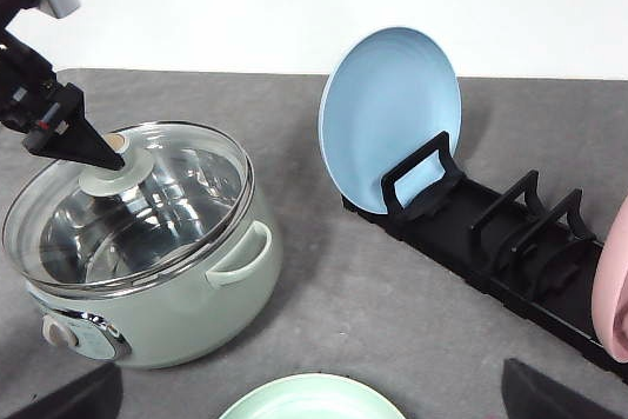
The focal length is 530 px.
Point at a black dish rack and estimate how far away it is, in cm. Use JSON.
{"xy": [530, 254], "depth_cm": 54.6}
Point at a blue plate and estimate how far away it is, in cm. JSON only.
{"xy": [392, 92], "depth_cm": 60.0}
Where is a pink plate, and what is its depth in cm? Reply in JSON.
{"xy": [627, 272], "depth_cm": 36.0}
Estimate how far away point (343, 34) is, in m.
0.832
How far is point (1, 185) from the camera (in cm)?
83.0
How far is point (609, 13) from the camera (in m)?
0.686
